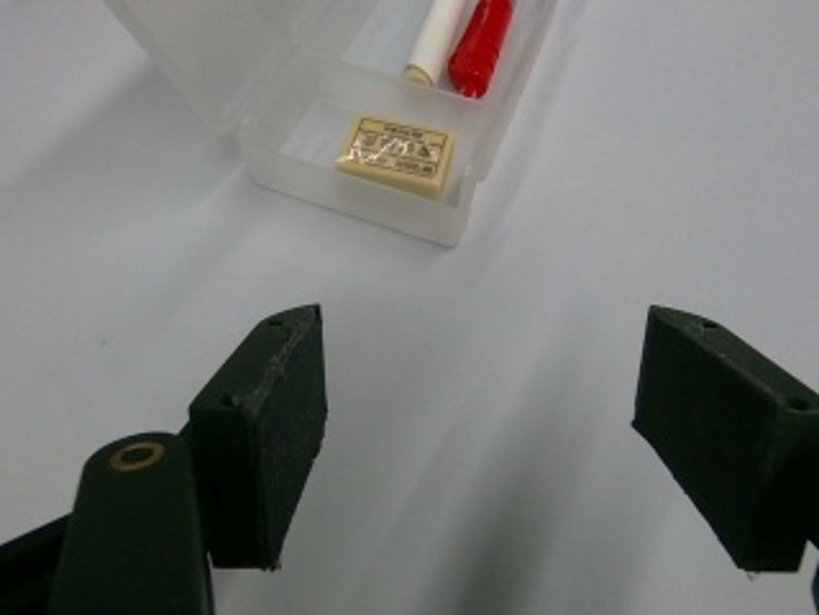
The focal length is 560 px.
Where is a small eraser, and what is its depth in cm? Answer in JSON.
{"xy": [395, 152], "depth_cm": 17.2}
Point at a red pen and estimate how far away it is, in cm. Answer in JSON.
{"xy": [469, 67], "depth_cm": 19.3}
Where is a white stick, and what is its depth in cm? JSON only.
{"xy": [433, 44], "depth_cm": 19.6}
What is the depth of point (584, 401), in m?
0.150
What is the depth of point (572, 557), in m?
0.133
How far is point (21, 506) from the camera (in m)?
0.135
